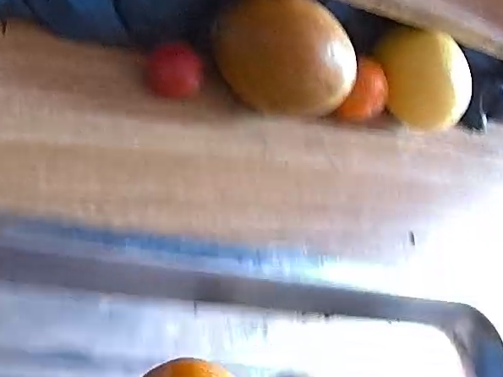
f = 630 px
Would a right-to-left scan of this photo reach the mango before the small tangerine @ (364,93)? No.
Project the centers of the mango and the cherry tomato @ (174,69) onto the image's horizontal axis. Which end of the resulting interval, left or right, comes from the mango? Right.
In a mirrored copy of this image, which would be further left, the cherry tomato @ (174,69) or the lemon? The lemon.
Would the lemon get closer to the centre if the camera's view shifted right? Yes.
